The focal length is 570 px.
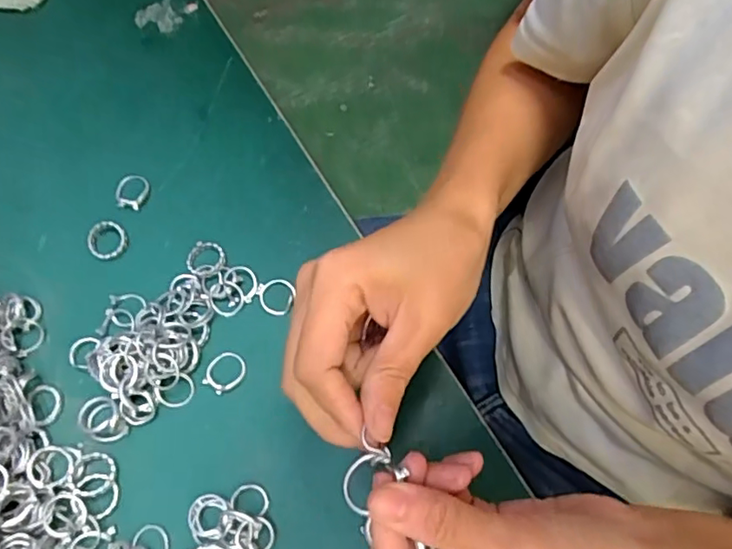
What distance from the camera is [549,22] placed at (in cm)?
29.0

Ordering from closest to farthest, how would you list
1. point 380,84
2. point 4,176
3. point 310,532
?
1. point 310,532
2. point 4,176
3. point 380,84

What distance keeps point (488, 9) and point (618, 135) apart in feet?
4.099

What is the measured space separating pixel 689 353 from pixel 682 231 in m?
0.053

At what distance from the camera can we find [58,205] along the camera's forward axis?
0.384m

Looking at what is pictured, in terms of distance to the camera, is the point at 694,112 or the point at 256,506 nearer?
the point at 694,112

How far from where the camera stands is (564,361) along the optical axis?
1.226 ft

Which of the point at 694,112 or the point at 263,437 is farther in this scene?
the point at 263,437

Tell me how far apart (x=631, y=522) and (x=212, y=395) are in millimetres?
227

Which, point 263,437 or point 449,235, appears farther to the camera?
point 263,437

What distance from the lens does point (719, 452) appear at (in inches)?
9.81

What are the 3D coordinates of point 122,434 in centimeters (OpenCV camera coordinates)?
(-13.8, 9.0, 33.0)

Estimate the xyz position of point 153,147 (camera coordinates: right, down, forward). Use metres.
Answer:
(-0.144, -0.086, 0.395)

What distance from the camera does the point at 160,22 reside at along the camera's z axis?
17.02 inches

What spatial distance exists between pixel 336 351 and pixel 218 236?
7.10 inches

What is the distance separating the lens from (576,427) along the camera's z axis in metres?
0.391

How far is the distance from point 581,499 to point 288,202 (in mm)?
246

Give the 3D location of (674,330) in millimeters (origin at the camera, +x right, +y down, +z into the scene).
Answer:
(133, 24, 242)

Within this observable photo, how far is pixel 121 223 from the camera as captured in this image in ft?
1.230

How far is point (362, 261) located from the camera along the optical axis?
0.228 m

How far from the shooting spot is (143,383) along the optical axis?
331 mm

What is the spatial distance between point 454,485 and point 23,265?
0.305 metres

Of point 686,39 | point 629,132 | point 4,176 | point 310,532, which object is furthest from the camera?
point 4,176
